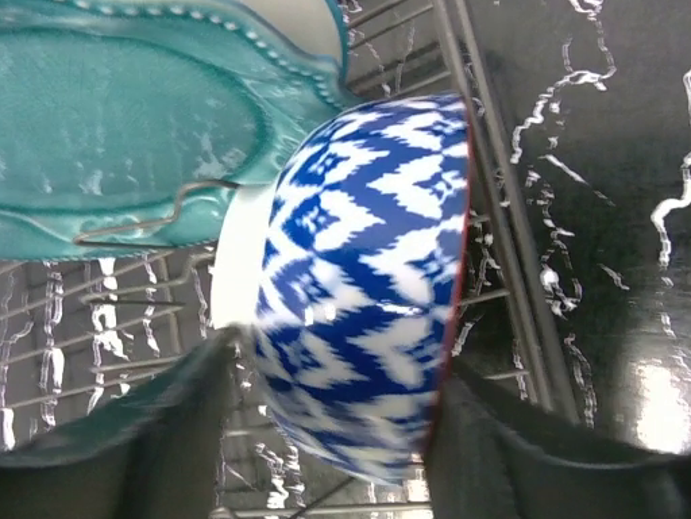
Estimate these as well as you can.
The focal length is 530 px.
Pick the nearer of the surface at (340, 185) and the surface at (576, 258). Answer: The surface at (340, 185), it seems.
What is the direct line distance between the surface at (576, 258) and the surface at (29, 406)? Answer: Close to 368 millimetres.
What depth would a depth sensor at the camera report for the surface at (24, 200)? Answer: About 220 millimetres.
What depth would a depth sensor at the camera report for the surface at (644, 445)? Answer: Maybe 198 millimetres.
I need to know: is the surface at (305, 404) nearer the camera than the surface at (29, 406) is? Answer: yep
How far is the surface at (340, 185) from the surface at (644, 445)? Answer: Approximately 164 millimetres.
